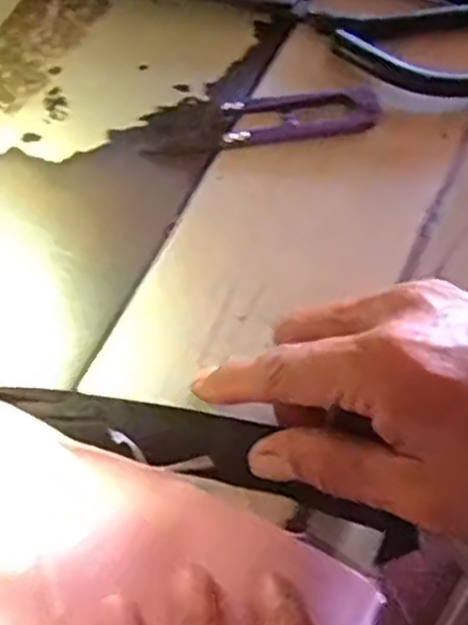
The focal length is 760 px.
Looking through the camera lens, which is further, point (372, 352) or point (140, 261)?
point (140, 261)

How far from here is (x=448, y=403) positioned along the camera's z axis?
0.686 ft

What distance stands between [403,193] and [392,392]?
13.1 centimetres

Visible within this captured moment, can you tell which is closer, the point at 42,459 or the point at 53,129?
the point at 42,459

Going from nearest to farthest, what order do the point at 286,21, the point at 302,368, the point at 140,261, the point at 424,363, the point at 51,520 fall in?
1. the point at 424,363
2. the point at 302,368
3. the point at 51,520
4. the point at 140,261
5. the point at 286,21

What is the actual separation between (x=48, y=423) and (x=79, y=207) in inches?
3.61

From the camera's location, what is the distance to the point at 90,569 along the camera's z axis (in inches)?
10.19

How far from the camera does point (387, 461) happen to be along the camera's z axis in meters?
0.23

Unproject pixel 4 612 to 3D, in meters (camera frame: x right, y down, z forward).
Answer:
(-0.073, 0.096, 0.254)

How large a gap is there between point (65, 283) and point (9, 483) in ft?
0.26

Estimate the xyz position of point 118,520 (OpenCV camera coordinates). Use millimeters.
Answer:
(-39, 71, 266)

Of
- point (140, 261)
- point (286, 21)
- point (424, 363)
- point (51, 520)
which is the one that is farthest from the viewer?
point (286, 21)

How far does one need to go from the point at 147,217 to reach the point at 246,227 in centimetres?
4.1

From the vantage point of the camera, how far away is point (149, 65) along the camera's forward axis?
343 mm

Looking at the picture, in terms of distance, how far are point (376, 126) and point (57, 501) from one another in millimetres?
198

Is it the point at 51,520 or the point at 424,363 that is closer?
the point at 424,363

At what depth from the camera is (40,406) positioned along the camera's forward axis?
0.28 meters

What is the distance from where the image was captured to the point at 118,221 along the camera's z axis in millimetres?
314

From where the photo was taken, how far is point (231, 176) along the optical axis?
0.32 m

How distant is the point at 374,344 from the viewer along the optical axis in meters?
0.21

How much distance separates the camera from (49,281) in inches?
11.90

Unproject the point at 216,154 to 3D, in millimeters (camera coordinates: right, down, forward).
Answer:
(-7, -67, 322)

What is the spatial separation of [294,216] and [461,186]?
0.07m
